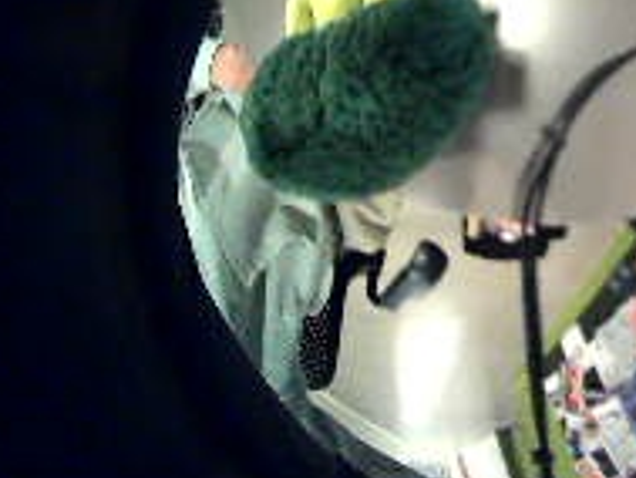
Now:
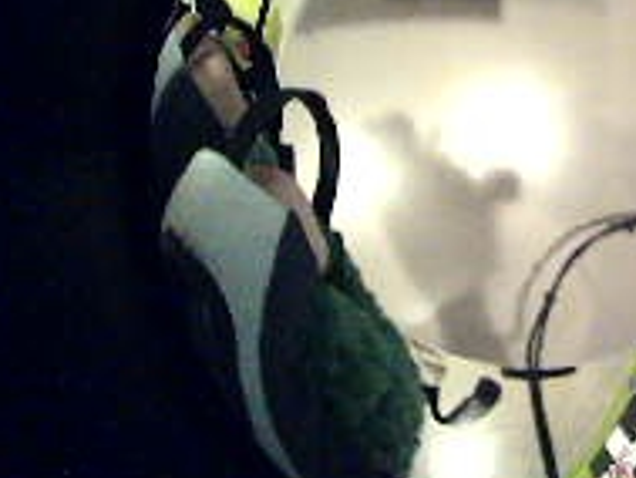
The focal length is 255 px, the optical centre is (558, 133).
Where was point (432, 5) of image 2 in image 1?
out of view
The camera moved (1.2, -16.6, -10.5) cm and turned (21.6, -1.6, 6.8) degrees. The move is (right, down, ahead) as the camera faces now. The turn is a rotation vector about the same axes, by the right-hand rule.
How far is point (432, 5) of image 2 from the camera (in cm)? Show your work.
Same point in image 1: out of view, so can't triangulate
Depth ≈ 28.4 cm
